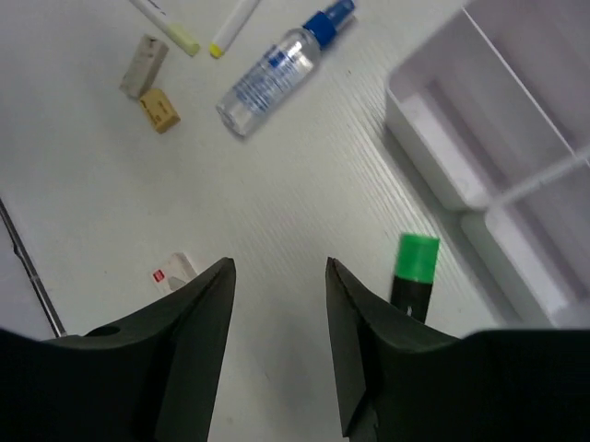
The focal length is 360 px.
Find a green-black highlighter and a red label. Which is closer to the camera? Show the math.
Green-black highlighter: pixel (415, 271), depth: about 25.5 cm
Red label: pixel (159, 275), depth: about 29.9 cm
Depths: 25.5 < 29.9
Answer: green-black highlighter
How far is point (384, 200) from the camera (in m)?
0.276
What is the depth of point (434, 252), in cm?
25.5
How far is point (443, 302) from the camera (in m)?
0.266
